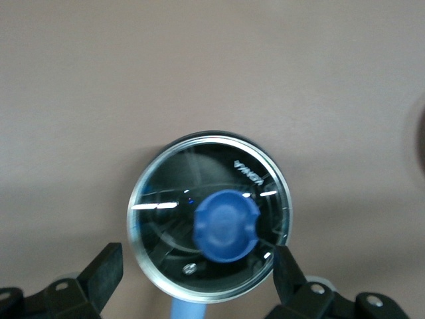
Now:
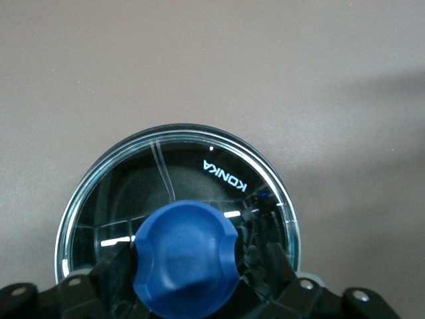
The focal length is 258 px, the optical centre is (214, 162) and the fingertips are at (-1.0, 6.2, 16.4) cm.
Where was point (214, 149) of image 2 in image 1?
[242, 153]
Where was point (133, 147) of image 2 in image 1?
[185, 145]
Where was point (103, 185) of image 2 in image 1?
[160, 167]
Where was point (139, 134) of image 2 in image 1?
[187, 137]
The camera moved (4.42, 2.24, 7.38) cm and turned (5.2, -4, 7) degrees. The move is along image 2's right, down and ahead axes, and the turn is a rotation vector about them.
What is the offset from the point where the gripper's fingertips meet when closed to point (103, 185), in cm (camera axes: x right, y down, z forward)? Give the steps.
In image 1: (160, 167)
Lens distortion: small
With the camera's turn undone = (160, 167) rotated by (-5.2, 4, -7) degrees = (181, 196)
Disparity in x = 181 - 103 = 78 px
Pixels from centre = 181 - 214 = -33 px
Depth = (focal length * move right - pixels from centre * move ahead) / disparity = (258 * 4.42 - (-33) * 7.38) / 78 = (1140.36 - (-243.54)) / 78 = 1383.9 / 78 = 17.7 cm
Right of the camera = (x - centre x) * depth / focal length = (103 - 214) * 17.7 / 258 = -7.6 cm
Down from the camera = (y - centre y) * depth / focal length = (185 - 162) * 17.7 / 258 = 1.6 cm
From the fingertips = (right, down, depth) - fingertips = (-7.6, 1.6, 17.7) - (-1.0, 6.2, 16.4) = (-6.6, -4.6, 1.3) cm
Would closing now pinch that exact spot? no
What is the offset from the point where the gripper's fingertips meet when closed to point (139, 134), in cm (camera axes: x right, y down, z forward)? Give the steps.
In image 1: (187, 137)
Lens distortion: small
With the camera's turn undone = (187, 137) rotated by (-5.2, 4, -7) degrees = (204, 163)
Disparity in x = 204 - 139 = 65 px
Pixels from centre = 204 - 214 = -10 px
Depth = (focal length * move right - pixels from centre * move ahead) / disparity = (258 * 4.42 - (-10) * 7.38) / 65 = (1140.36 - (-73.8)) / 65 = 1214.16 / 65 = 18.7 cm
Right of the camera = (x - centre x) * depth / focal length = (139 - 214) * 18.7 / 258 = -5.4 cm
Down from the camera = (y - centre y) * depth / focal length = (134 - 162) * 18.7 / 258 = -2.0 cm
From the fingertips = (right, down, depth) - fingertips = (-5.4, -2.0, 18.7) - (-1.0, 6.2, 16.4) = (-4.4, -8.2, 2.3) cm
Would closing now pinch that exact spot? no
